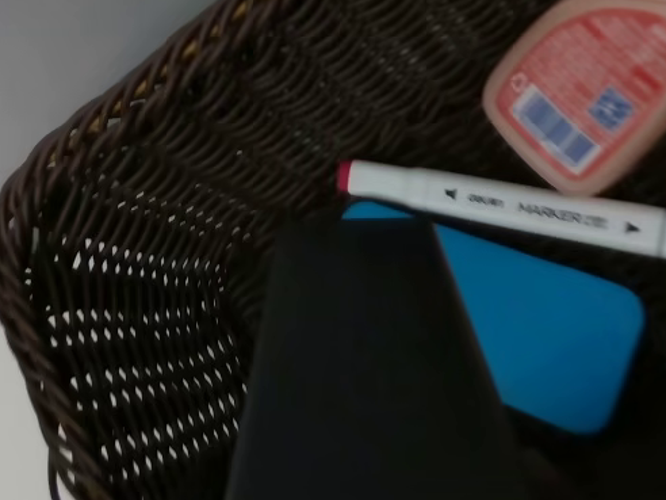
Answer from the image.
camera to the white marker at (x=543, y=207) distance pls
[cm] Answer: 27.9 centimetres
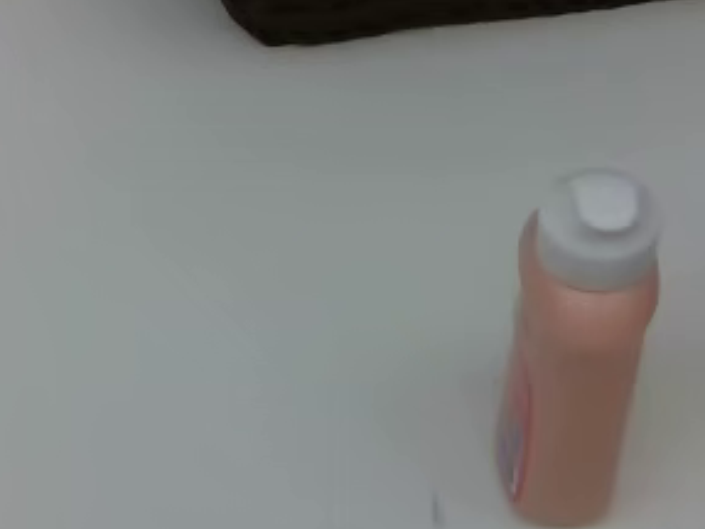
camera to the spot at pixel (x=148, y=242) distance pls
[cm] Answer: 50.2 centimetres
